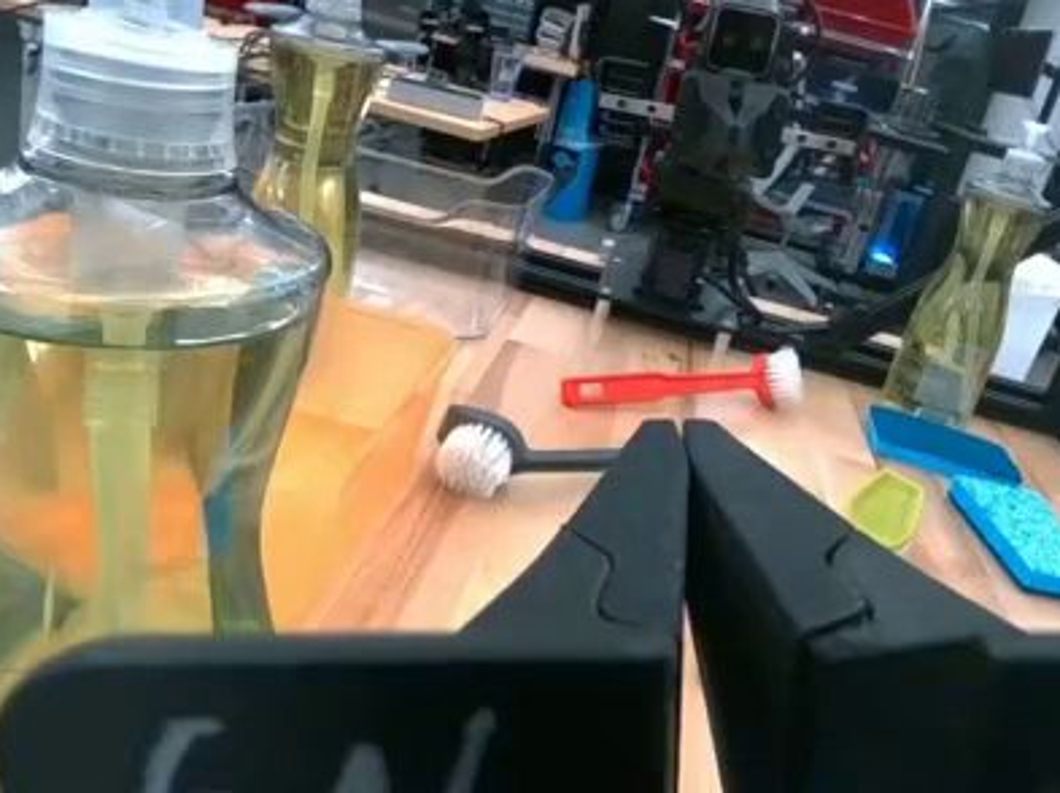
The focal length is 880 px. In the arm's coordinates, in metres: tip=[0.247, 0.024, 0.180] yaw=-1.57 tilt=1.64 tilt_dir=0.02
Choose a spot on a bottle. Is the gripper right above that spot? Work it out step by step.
Bottle: at (103, 292)
Where the gripper would land: below the picture
Error right in the picture ≈ -0.083 m
Error up in the picture ≈ 0.019 m
Picture right, in the arm's axes = (cos(yaw), sin(yaw)) = (cos(-1.57), sin(-1.57)) = (0.001, -1.000)
Picture up, in the arm's axes = (-sin(yaw), cos(yaw)) = (1.000, 0.001)
Move = error right * picture right + error up * picture up = -0.083 * (0.001, -1.000) + 0.019 * (1.000, 0.001) = (0.019, 0.083) m
Goal = tip + move = (0.247, 0.024) + (0.019, 0.083) = (0.266, 0.107) m
Distance to move = sqrt(0.019^2 + 0.083^2) = 0.085 m
Lined up (within 0.02 m)? 0.085 >= 0.02, so no
